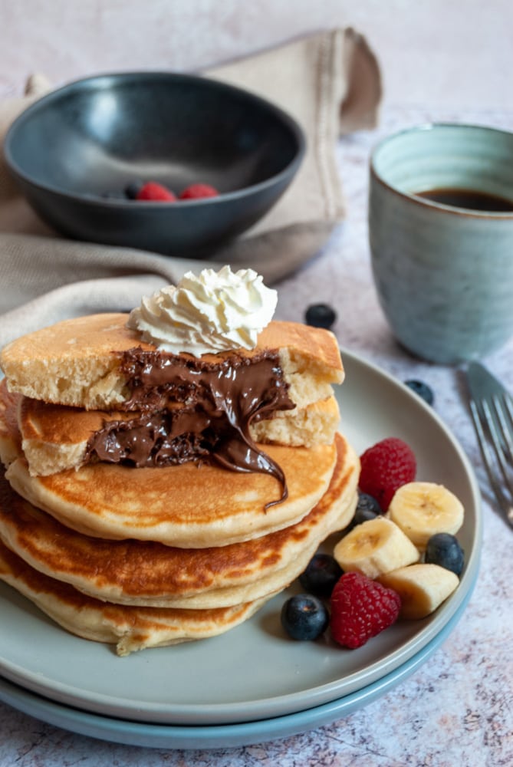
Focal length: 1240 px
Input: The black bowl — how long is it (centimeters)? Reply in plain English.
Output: around 15.1 cm
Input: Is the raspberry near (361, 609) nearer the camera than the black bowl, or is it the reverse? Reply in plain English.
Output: I'd say the raspberry.
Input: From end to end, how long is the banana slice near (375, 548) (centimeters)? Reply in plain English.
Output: It's 2.6 cm long.
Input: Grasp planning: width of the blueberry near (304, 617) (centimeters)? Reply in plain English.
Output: It measures about 1.5 cm.
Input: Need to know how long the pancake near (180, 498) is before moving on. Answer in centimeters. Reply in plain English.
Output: Estimated 9.7 cm.
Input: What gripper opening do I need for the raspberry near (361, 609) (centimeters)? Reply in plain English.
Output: Approximately 2.0 cm.
